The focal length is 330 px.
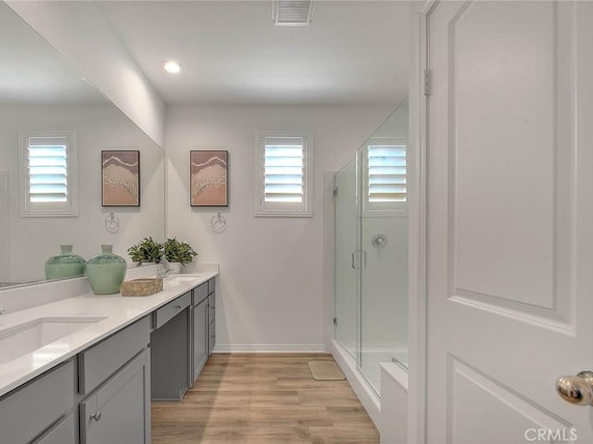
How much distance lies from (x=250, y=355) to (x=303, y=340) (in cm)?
57

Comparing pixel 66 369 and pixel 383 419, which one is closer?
pixel 66 369

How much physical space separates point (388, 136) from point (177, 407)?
7.73 feet

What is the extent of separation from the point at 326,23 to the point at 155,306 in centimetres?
208

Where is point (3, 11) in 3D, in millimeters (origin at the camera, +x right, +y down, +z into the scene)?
(-1219, -874, 1344)

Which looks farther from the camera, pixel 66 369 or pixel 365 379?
pixel 365 379

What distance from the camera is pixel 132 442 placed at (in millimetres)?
1380

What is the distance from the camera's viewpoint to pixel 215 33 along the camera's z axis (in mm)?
2341

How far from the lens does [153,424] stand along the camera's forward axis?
205cm

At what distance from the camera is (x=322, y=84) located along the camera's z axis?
3117 mm

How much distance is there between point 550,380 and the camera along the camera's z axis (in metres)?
0.72

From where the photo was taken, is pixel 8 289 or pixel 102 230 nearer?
pixel 8 289

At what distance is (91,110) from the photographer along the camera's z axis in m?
2.02

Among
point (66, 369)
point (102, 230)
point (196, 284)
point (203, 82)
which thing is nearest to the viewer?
point (66, 369)

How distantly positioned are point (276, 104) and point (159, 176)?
1.43 meters

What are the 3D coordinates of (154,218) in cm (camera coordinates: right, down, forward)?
(-135, -3, 311)

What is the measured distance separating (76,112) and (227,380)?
7.36ft

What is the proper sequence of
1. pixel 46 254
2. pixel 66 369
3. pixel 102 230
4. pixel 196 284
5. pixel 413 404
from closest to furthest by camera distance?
pixel 66 369, pixel 413 404, pixel 46 254, pixel 102 230, pixel 196 284

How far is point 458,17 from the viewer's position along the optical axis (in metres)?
1.05

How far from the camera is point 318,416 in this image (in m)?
2.21

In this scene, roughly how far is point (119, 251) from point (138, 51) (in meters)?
1.54

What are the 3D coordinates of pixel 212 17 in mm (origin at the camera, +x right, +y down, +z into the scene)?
(-557, -1352, 2178)

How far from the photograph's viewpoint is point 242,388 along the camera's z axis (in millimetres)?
2598
